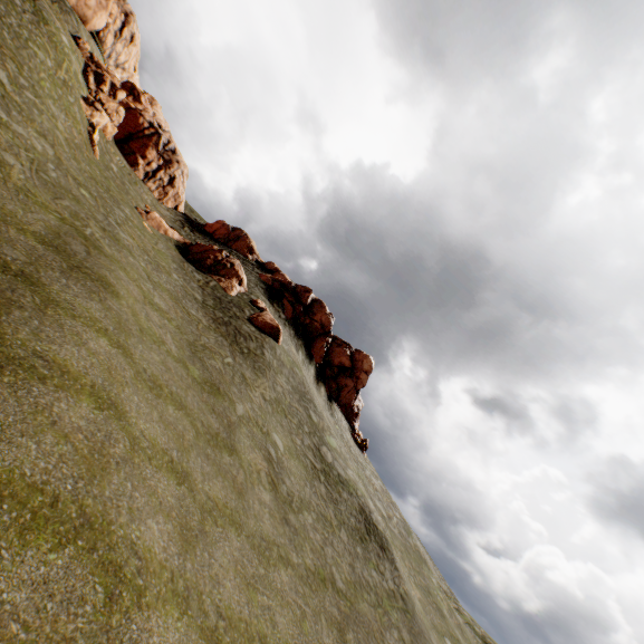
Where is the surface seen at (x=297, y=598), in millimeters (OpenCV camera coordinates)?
(-827, 9425, 12177)

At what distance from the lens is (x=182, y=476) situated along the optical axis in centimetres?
997

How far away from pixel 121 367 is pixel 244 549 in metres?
6.57

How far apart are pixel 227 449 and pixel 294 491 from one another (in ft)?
17.4

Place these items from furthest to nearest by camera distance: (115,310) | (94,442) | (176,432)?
(115,310), (176,432), (94,442)

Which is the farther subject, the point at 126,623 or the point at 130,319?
the point at 130,319

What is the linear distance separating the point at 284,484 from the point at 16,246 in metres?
13.6

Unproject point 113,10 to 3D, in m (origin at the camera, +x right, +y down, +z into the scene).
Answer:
(-29.51, -44.09, 51.79)

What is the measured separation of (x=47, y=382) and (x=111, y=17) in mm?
66924

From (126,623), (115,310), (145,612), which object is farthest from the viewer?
(115,310)

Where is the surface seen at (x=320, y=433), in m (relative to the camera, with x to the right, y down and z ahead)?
(-0.06, 8.08, 25.82)

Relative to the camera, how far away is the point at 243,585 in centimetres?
978

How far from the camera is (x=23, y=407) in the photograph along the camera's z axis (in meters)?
6.35

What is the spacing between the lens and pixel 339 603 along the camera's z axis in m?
14.4

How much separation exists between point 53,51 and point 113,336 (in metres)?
23.4

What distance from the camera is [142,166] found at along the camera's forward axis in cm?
3544

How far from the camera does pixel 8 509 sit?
16.7ft

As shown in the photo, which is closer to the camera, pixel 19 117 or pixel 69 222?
pixel 69 222

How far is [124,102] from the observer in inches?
1381

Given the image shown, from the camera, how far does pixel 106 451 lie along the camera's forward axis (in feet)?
24.3

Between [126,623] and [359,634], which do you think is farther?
[359,634]

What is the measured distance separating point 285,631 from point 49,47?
3280 centimetres

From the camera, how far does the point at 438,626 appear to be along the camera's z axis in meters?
23.4
